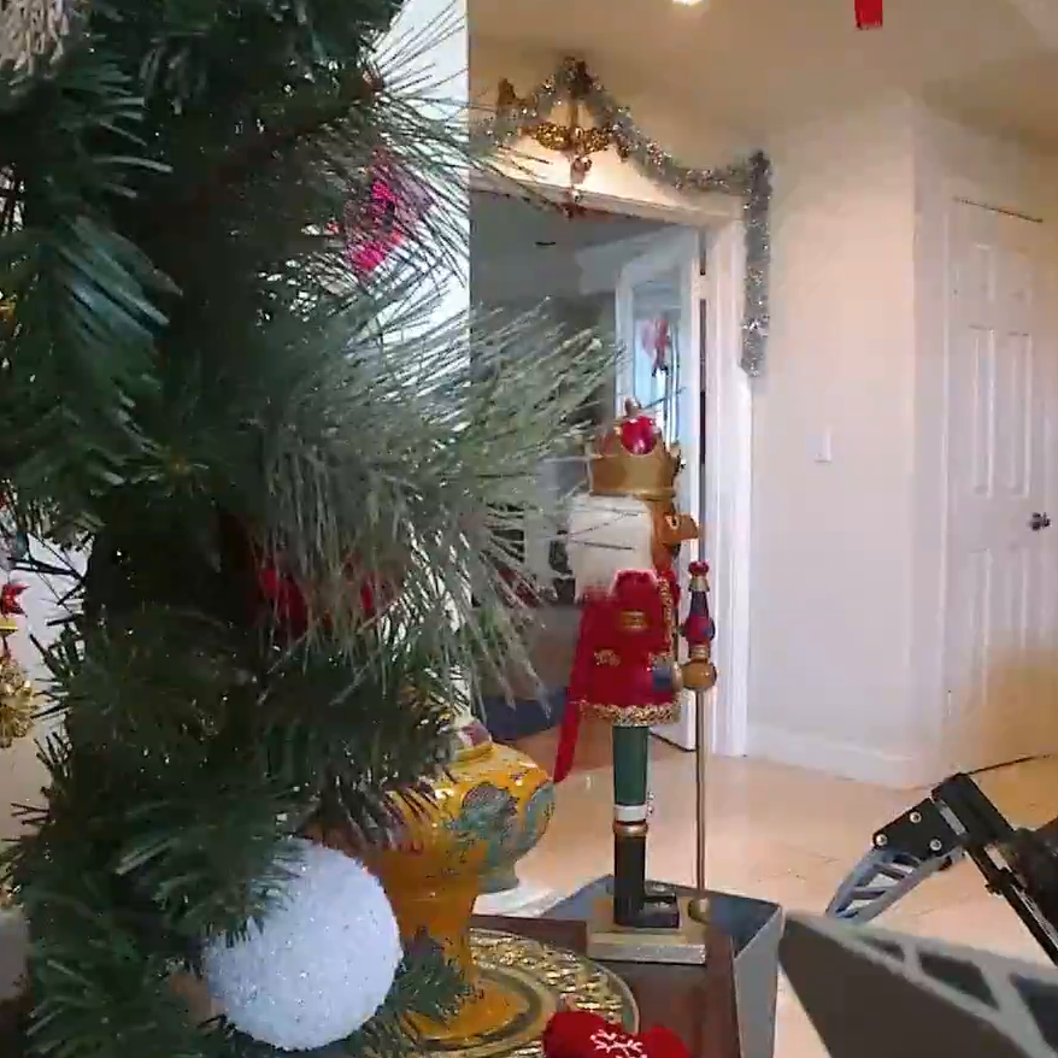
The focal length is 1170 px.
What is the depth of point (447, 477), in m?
0.32
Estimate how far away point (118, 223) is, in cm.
30.8
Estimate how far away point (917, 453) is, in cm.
366.2
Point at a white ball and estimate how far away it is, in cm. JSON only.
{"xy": [310, 969], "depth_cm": 37.9}
